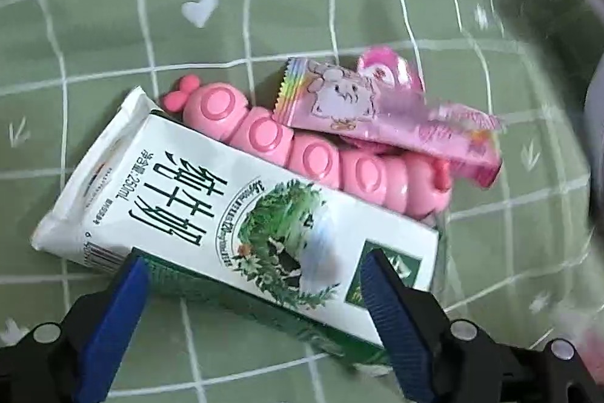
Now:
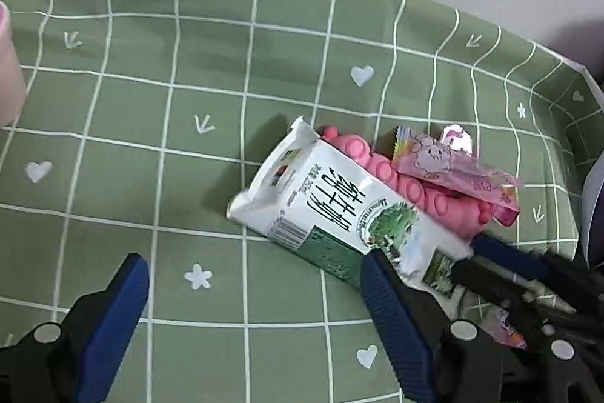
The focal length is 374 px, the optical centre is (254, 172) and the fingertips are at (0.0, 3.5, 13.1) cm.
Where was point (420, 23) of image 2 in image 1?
out of view
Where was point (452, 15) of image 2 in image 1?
out of view
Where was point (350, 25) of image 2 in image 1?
out of view
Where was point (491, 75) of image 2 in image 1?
out of view
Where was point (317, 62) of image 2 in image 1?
[132, 12]
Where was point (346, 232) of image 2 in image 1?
[194, 246]
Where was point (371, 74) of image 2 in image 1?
[213, 6]
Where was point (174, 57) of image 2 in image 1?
out of view
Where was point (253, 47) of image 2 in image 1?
[52, 19]
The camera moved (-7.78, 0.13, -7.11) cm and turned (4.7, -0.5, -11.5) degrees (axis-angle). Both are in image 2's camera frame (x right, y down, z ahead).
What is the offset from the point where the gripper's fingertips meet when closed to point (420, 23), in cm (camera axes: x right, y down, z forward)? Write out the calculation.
Match in image 1: out of view, so can't triangulate
Depth ≈ 22.8 cm
Right of the camera ≈ 11.6 cm
Down from the camera ≈ -10.4 cm
From the fingertips = (right, down, depth) − fingertips = (11.6, -10.4, 22.8) − (0.0, 3.5, 13.1) = (11.6, -13.9, 9.7) cm
Between the fingers? no
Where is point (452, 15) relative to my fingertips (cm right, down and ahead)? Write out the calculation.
Match in image 1: out of view, so can't triangulate
Depth ≈ 22.4 cm
Right of the camera ≈ 14.3 cm
Down from the camera ≈ -11.3 cm
From the fingertips = (right, down, depth) − fingertips = (14.3, -11.3, 22.4) − (0.0, 3.5, 13.1) = (14.3, -14.8, 9.3) cm
Between the fingers? no
